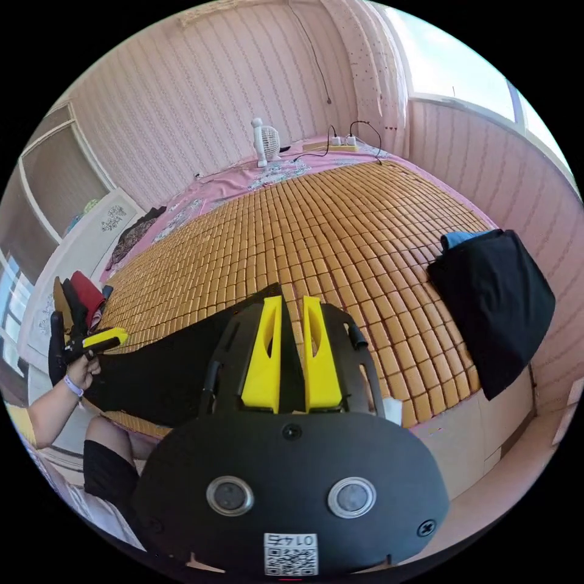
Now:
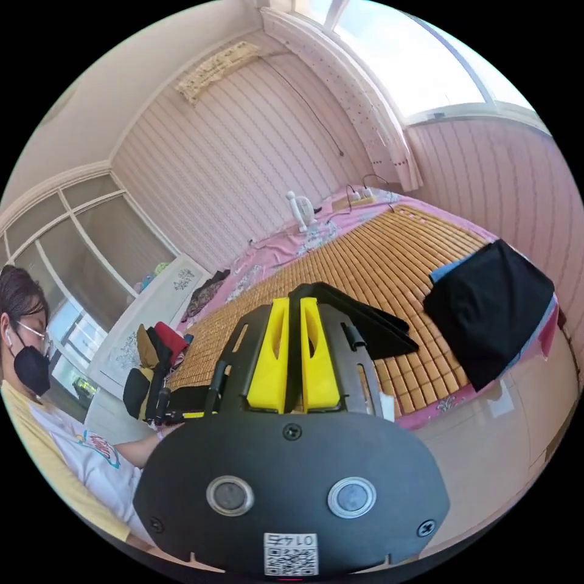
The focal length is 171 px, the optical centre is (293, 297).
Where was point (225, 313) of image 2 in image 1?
[149, 257]
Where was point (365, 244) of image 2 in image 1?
[343, 186]
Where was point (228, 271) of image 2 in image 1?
[164, 208]
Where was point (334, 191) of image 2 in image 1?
[307, 136]
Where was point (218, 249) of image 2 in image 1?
[158, 183]
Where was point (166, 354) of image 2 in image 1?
[81, 313]
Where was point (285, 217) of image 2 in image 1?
[242, 153]
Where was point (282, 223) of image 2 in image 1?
[238, 159]
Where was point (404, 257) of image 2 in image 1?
[396, 209]
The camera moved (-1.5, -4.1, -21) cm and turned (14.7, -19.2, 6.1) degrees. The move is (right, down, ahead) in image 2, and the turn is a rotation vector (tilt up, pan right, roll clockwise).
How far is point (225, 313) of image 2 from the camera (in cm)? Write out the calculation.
Match in image 1: (149, 257)
Lens distortion: too large to triangulate
Estimated depth ≈ 114.0 cm
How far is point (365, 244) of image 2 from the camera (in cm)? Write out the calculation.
Match in image 1: (343, 186)
Lens distortion: too large to triangulate
Estimated depth ≈ 75.6 cm
